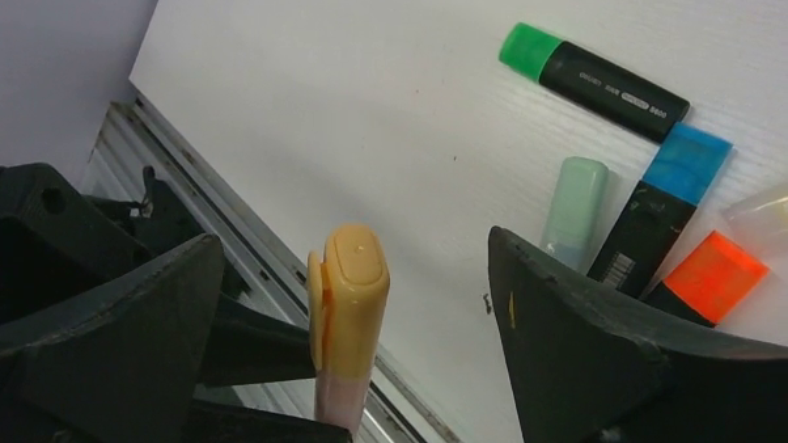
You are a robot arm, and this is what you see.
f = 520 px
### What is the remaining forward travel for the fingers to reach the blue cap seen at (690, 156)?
About 7.9 cm

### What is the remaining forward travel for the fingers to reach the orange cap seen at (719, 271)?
About 3.0 cm

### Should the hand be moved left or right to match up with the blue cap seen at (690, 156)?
Right

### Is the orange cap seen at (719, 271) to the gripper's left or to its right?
Right

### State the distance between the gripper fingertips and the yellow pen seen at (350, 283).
About 2.5 cm

